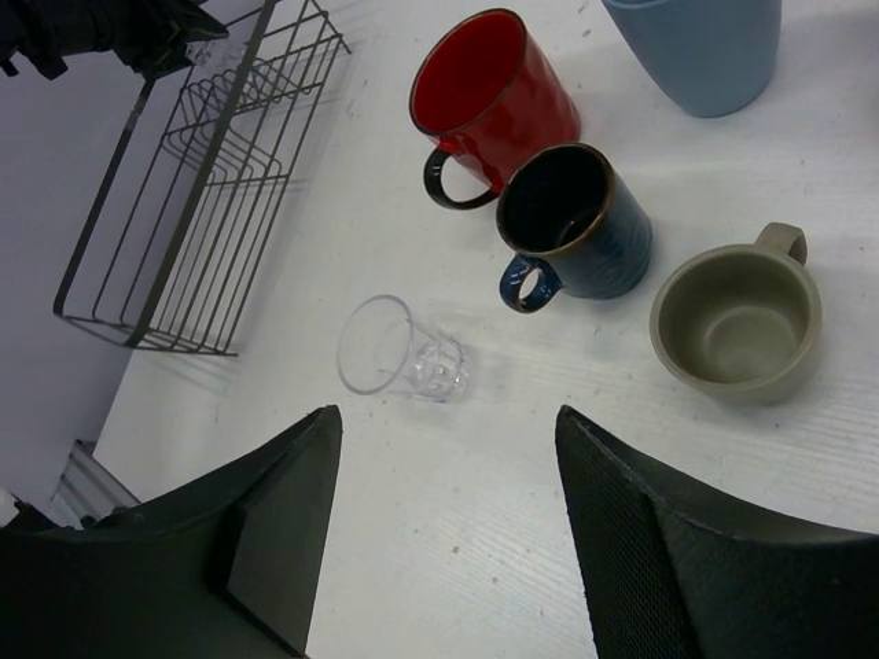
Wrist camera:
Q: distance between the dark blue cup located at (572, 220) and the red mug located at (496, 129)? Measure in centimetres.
7.0 centimetres
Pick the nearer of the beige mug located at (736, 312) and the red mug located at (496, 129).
the beige mug
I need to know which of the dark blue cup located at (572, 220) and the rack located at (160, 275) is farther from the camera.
the rack
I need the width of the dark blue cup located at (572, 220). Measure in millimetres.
72 millimetres
